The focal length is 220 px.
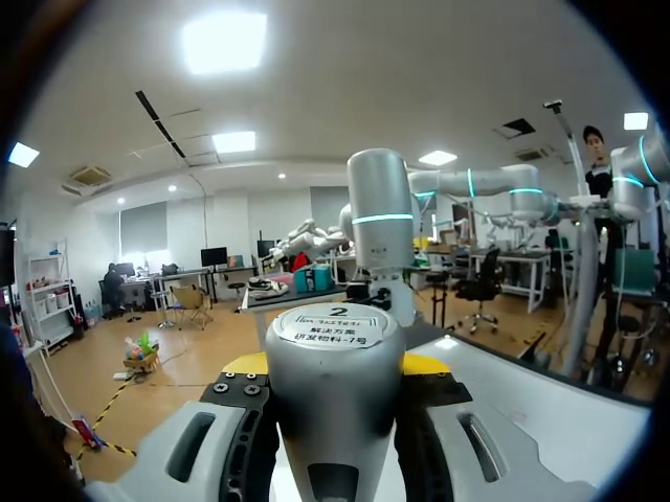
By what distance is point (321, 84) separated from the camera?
65.11 inches

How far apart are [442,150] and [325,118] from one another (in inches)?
88.12

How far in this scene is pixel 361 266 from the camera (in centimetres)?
34.5

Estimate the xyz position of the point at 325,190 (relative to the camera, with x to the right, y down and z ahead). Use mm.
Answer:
(-369, -1634, 5115)

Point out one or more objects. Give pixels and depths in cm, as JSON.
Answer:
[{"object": "inspection probe", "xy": [335, 402], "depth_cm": 6.0}]

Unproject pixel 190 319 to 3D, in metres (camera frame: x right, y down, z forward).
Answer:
(-2.654, 1.066, 3.154)

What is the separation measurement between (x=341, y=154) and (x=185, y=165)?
2.755 metres

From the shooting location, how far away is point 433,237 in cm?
473.9

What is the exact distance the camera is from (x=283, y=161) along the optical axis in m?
3.480

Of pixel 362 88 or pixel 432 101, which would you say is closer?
pixel 362 88

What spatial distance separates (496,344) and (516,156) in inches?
147.97

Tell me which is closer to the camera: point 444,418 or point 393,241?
point 444,418

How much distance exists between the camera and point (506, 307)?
2480mm

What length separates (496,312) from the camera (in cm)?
242.0

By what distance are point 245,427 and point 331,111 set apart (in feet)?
9.258

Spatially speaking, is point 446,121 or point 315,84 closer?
point 315,84

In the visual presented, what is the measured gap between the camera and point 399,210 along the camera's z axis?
0.311 m

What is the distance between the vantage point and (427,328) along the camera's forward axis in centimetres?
71.6
